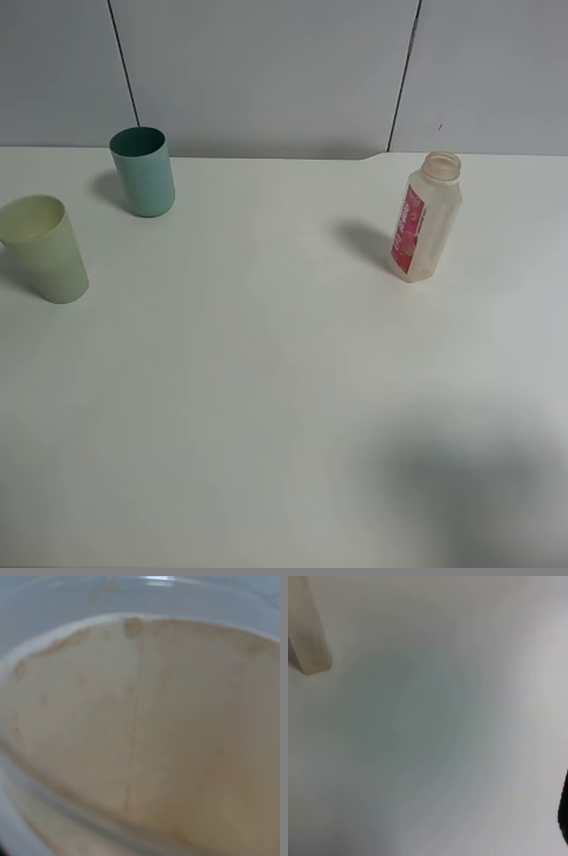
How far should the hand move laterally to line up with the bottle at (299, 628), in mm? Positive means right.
-115
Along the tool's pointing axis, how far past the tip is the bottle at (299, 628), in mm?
325
